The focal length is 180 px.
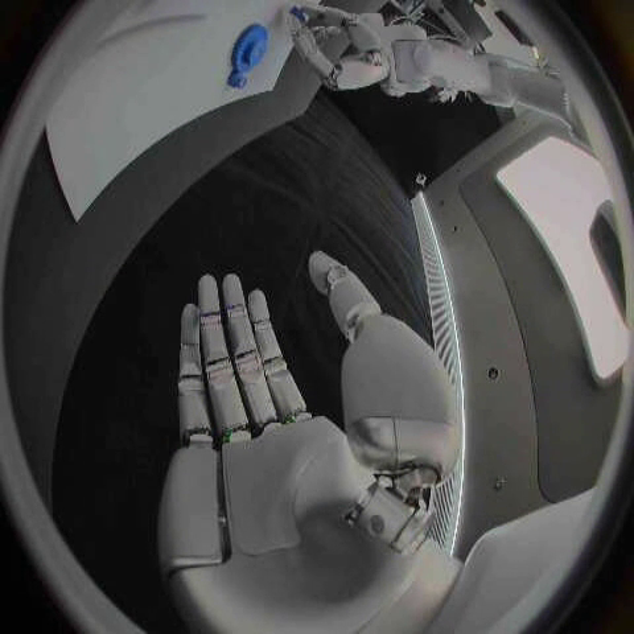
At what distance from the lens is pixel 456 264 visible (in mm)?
1575

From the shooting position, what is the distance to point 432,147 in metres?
1.86

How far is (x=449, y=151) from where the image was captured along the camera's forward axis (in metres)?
1.78

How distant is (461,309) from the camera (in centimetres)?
137.7

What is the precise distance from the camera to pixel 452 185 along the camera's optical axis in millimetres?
1867

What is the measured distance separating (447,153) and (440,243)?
1.33 metres

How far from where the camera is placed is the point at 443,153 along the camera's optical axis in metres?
1.85

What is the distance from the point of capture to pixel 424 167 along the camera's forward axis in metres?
2.16

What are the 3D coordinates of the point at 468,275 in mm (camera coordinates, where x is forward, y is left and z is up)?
(1399, -1610, 340)

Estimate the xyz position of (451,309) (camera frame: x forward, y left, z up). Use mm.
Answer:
(1485, -1412, 54)

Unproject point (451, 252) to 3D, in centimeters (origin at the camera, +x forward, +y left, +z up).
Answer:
(167.9, -164.6, 60.4)

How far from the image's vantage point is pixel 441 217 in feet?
6.40

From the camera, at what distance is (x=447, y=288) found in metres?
1.60
